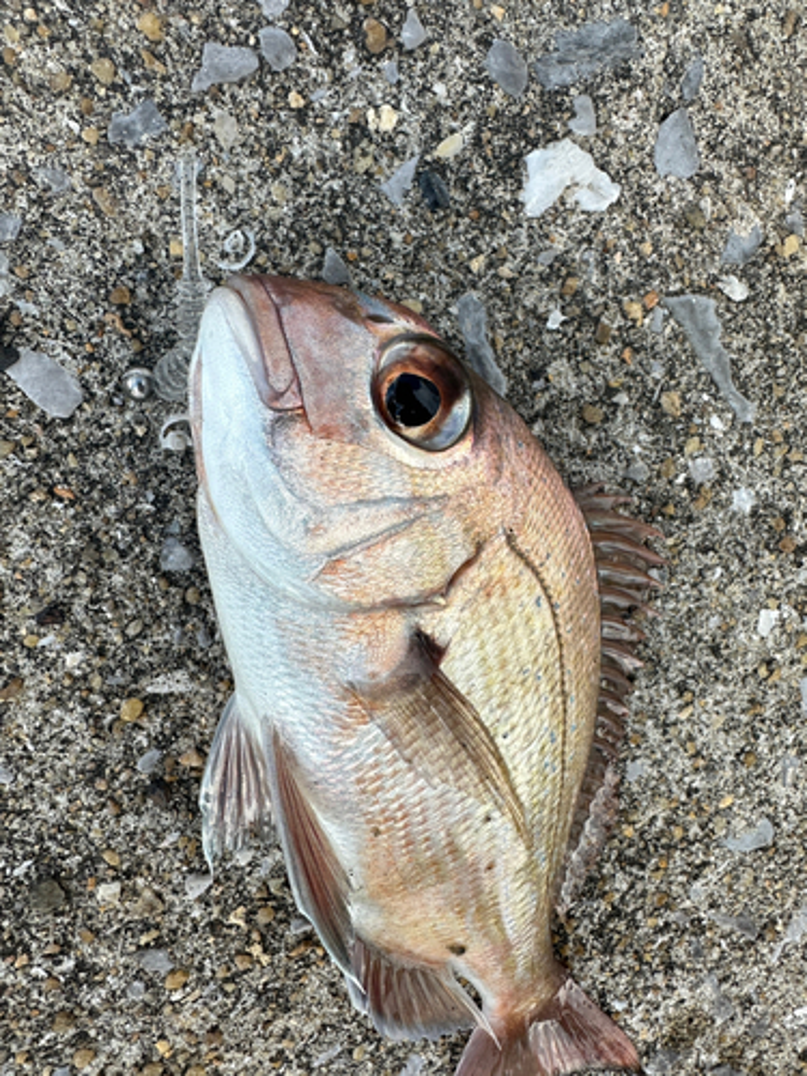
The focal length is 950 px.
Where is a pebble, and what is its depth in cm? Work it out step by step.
Position in the image: (709, 347)
Edges: (683, 295), (747, 420)
Size in pixels = sqrt((747 - 683)**2 + (420 - 295)**2) = 140 px
Actual size ~ 2.6 cm
Distance = focal length * actual size / size in pixels = 950 * 2.6 / 140 = 17.6 cm
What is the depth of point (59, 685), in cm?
15.4
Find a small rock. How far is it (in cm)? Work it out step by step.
Position in the image: (588, 52)
Edges: (539, 74), (635, 31)
Size in pixels = sqrt((635 - 539)**2 + (74 - 31)**2) = 105 px
Actual size ~ 1.8 cm
Distance = focal length * actual size / size in pixels = 950 * 1.8 / 105 = 16.3 cm
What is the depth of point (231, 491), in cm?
12.0
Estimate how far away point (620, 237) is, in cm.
17.0
